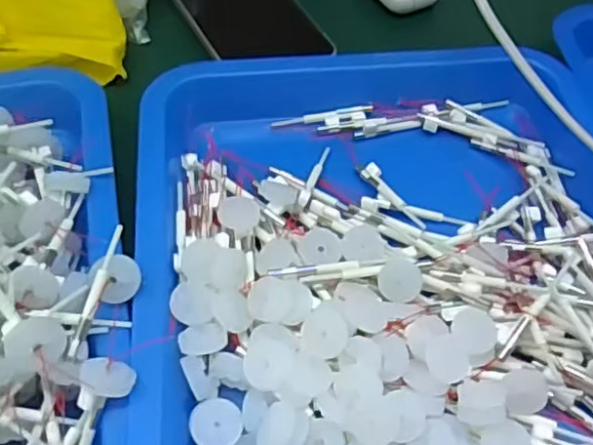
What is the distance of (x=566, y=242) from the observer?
31.9cm

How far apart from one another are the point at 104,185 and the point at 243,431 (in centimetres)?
14.3

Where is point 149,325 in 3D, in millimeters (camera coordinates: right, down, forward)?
(-64, 45, 282)

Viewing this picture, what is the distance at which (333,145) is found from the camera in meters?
0.381

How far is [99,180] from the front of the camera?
1.080 ft

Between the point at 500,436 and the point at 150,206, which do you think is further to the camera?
the point at 150,206

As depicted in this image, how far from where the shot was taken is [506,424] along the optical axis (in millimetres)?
261

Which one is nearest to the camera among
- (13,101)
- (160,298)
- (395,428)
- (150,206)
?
(395,428)

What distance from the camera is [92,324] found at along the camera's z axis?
27.3cm

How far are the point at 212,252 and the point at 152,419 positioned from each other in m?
0.082

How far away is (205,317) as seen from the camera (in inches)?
11.37

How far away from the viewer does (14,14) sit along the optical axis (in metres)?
0.410

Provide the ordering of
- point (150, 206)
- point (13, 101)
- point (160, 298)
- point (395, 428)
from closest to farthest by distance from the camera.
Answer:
1. point (395, 428)
2. point (160, 298)
3. point (150, 206)
4. point (13, 101)

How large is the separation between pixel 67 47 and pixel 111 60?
0.031 m

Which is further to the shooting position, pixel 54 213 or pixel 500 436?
pixel 54 213

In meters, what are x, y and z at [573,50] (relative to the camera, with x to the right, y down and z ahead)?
(0.180, -0.112, 0.398)

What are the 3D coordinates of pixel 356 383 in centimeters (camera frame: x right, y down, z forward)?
(2.6, 6.8, 26.5)

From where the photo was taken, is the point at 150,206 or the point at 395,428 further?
the point at 150,206

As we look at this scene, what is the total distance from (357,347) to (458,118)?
0.588 ft

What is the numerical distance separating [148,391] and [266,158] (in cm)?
15.8

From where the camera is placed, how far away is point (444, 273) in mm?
307

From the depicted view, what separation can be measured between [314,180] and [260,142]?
0.048 metres

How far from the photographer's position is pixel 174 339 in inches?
11.11
